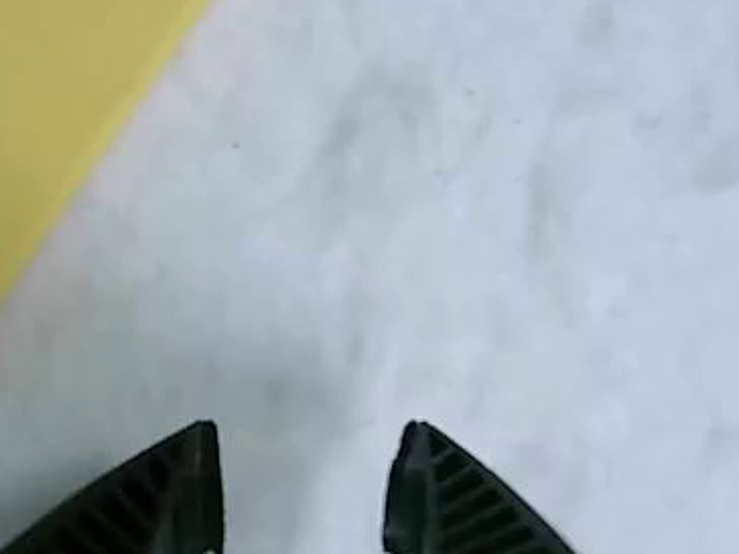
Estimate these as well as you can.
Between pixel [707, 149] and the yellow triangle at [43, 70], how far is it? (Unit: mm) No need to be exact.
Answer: Roughly 102 mm
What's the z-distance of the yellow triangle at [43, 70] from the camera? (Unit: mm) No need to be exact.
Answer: Roughly 120 mm
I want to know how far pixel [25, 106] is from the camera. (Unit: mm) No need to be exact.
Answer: Roughly 119 mm
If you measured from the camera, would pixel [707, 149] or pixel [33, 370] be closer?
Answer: Pixel [33, 370]
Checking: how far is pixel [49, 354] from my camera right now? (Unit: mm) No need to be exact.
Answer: Roughly 119 mm
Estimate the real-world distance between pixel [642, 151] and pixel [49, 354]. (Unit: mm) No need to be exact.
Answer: Roughly 95 mm
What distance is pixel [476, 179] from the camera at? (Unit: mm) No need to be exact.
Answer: Roughly 141 mm
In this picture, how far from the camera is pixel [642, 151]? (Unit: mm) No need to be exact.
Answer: Roughly 150 mm
